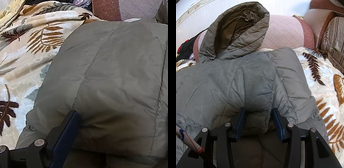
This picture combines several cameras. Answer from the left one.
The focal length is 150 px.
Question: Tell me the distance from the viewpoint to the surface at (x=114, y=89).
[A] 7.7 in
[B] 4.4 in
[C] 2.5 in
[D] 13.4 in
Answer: B

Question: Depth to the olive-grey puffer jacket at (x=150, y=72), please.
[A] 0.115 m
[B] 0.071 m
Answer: A

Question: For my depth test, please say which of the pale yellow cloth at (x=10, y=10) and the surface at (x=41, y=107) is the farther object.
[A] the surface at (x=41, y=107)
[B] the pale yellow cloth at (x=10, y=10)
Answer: B

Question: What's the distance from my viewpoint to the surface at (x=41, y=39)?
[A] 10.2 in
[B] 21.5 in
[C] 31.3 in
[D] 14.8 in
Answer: D

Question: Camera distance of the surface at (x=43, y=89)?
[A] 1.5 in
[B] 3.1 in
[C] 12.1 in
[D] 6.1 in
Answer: D

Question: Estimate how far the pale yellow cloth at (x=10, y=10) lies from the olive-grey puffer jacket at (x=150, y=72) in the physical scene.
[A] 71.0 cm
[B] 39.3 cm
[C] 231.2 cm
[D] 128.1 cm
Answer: A

